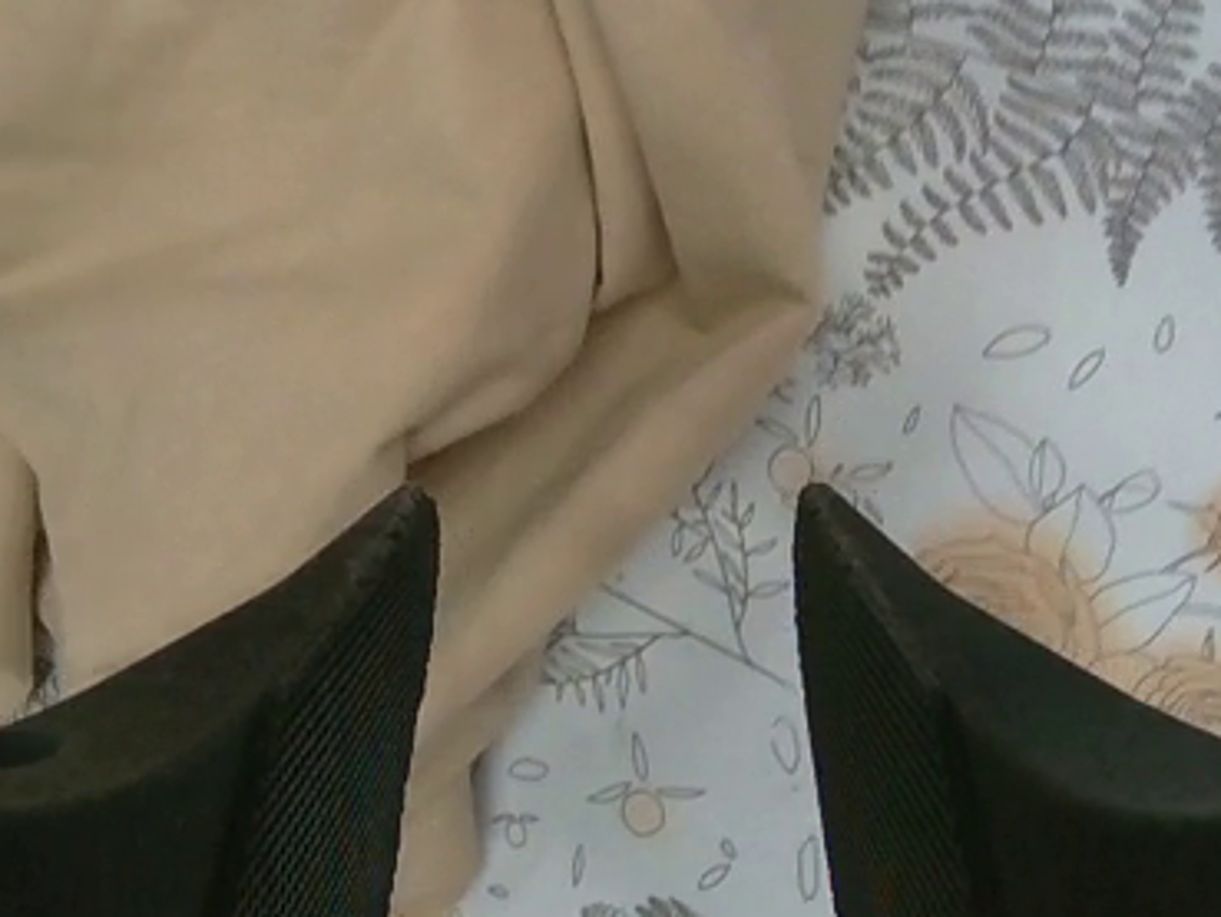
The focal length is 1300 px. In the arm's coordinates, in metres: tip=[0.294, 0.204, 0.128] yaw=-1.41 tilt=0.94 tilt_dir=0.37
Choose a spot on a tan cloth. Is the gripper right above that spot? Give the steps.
Tan cloth: at (339, 34)
Going straight down, the gripper lands at: (771, 464)
Gap right in the image: about -0.065 m
Gap up in the image: about 0.075 m
Image right, in the arm's axes = (cos(yaw), sin(yaw)) = (cos(-1.41), sin(-1.41)) = (0.160, -0.987)
Image up, in the arm's axes = (-sin(yaw), cos(yaw)) = (0.987, 0.160)
Move = gap right * image right + gap up * image up = -0.065 * (0.160, -0.987) + 0.075 * (0.987, 0.160) = (0.064, 0.076) m
New position = tip + move = (0.294, 0.204) + (0.064, 0.076) = (0.358, 0.280) m
Length of the move = sqrt(0.064^2 + 0.076^2) = 0.099 m
Lined up (within 0.02 m)? 0.099 >= 0.02, so no
